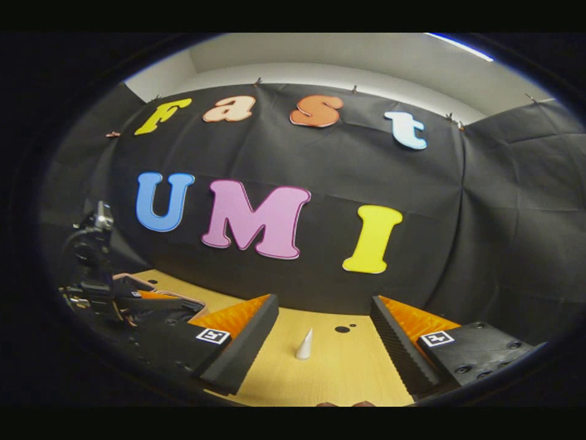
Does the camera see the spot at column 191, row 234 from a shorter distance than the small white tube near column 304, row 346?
nope
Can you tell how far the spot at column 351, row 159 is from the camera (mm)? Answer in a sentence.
From where the picture was taken, the spot at column 351, row 159 is about 579 mm away.
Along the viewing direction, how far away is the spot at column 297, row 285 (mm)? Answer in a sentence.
From where the picture was taken, the spot at column 297, row 285 is about 633 mm away.
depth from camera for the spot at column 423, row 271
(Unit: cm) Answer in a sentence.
The distance between the lens and the spot at column 423, row 271 is 57.0 cm.
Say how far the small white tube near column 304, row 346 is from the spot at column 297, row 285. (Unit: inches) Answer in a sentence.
The small white tube near column 304, row 346 and the spot at column 297, row 285 are 11.6 in apart.
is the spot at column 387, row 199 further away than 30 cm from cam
yep
